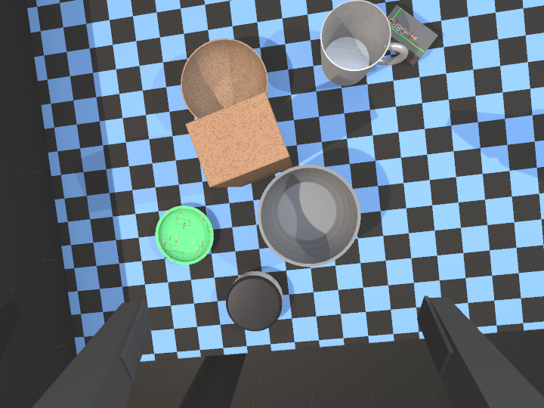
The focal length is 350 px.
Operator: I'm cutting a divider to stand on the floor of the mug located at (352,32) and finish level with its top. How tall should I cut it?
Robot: 88 millimetres.
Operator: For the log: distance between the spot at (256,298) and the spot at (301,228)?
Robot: 124 millimetres.
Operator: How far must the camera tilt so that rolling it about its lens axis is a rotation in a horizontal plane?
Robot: 5°.
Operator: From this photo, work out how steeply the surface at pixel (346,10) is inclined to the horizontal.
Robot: 86°.
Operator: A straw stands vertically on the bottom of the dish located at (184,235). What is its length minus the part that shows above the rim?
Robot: 13 millimetres.
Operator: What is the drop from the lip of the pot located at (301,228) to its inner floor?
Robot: 88 millimetres.
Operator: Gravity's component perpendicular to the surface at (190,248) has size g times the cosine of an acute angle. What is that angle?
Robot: 1°.
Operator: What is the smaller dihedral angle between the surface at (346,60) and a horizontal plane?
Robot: 0°.
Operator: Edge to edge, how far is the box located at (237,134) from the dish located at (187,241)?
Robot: 69 millimetres.
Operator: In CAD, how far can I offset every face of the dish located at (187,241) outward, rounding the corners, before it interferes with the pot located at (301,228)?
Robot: 88 millimetres.
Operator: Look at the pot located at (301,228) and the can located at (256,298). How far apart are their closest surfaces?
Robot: 54 millimetres.
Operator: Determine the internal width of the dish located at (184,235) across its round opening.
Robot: 83 millimetres.
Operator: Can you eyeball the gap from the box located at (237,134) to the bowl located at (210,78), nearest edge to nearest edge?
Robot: 9 millimetres.
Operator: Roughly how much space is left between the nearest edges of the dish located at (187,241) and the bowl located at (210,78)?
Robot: 127 millimetres.
